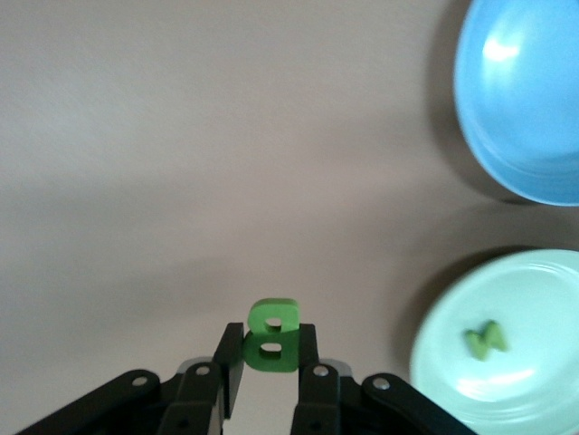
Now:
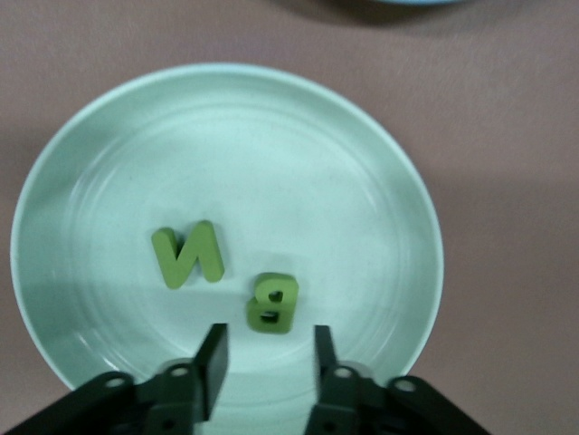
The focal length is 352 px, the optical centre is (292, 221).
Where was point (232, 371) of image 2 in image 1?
[508, 393]
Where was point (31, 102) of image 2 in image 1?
[391, 287]
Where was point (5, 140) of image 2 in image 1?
[378, 308]
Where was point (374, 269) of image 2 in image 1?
out of view
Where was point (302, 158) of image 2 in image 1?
[537, 274]
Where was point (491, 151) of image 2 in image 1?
out of view
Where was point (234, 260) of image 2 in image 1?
[505, 334]
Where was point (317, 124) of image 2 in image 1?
[548, 259]
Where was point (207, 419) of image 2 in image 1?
on the gripper
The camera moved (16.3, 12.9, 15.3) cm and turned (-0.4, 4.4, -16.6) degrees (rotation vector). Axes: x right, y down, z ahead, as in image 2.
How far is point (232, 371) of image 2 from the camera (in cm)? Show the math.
Match in image 1: (508, 393)
Lens distortion: small
With the camera's turn undone = (508, 393) rotated by (0.4, -4.4, 16.6) degrees = (418, 432)
Disparity in x = 418 - 232 = 186 px
Pixels from centre = 418 - 292 = 126 px
Depth = (focal length * move right - pixels from centre * move ahead) / disparity = (352 * 16.3 - 126 * 15.3) / 186 = (5737.6 - 1927.8) / 186 = 3809.8 / 186 = 20.5 cm
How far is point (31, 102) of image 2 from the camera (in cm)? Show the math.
Match in image 1: (391, 287)
Lens distortion: small
With the camera's turn undone = (391, 287) rotated by (0.4, -4.4, 16.6) degrees = (341, 305)
Disparity in x = 341 - 31 = 310 px
Pixels from centre = 341 - 292 = 49 px
Depth = (focal length * move right - pixels from centre * move ahead) / disparity = (352 * 16.3 - 49 * 15.3) / 310 = (5737.6 - 749.7) / 310 = 4987.9 / 310 = 16.1 cm
